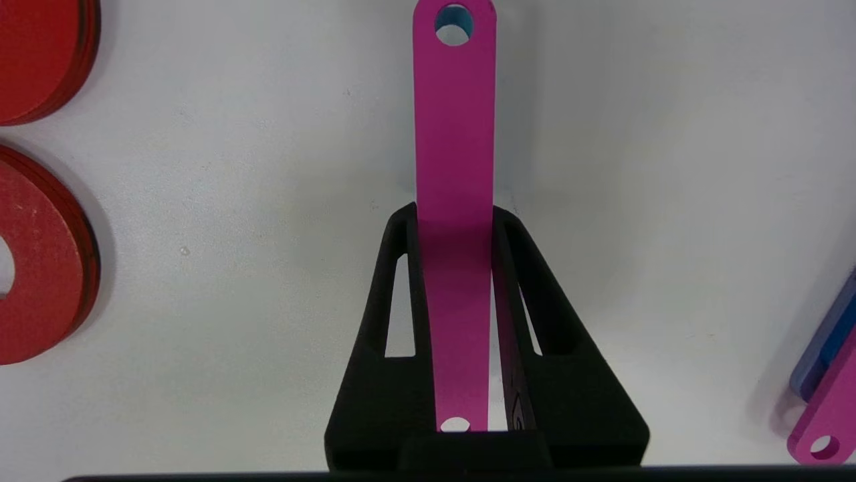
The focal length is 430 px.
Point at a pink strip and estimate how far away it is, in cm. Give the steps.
Pixel: (454, 134)
Endpoints: (417, 215), (492, 215)
Size in pixels = 492 - 417 = 75 px
Actual size ≈ 1.9 cm
Depth = focal length * actual size / size in pixels = 430 * 1.9 / 75 = 10.9 cm
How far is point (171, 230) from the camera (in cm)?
13.6
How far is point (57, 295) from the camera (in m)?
0.13
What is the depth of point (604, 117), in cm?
12.7
